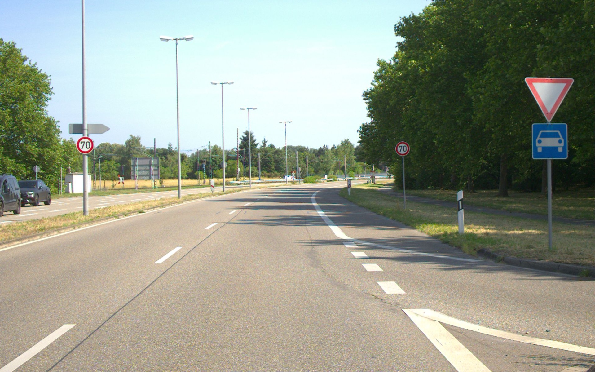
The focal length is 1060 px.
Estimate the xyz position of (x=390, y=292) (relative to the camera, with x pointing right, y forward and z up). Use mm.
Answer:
(1232, 13811, -1424)

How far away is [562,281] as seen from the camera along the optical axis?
1514 cm

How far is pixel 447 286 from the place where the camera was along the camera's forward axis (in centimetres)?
1451

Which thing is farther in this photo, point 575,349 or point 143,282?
point 143,282

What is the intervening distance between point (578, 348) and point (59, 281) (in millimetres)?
8459

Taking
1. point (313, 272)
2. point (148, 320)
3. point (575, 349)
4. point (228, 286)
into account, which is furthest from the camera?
point (313, 272)

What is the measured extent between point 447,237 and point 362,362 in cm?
1640

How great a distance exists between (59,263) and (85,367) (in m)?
10.3

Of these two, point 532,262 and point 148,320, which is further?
point 532,262

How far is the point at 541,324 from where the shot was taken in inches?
424

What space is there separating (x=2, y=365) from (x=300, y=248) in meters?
13.7

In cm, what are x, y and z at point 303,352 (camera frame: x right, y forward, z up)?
(7, 907, -145)

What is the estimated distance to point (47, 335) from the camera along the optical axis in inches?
398

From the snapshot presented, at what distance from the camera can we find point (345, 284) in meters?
15.0

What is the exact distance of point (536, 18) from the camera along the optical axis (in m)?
44.4

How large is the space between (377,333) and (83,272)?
783 centimetres

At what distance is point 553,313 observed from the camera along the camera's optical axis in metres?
11.6

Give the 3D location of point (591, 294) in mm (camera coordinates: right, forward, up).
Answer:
(3748, 13447, -1404)

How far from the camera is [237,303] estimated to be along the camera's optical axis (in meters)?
12.6

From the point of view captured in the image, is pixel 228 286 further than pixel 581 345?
Yes

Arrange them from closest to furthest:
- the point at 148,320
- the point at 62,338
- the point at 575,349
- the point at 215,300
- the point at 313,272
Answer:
the point at 575,349 < the point at 62,338 < the point at 148,320 < the point at 215,300 < the point at 313,272

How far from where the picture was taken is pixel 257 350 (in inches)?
365

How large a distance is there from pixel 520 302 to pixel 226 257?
26.2 feet
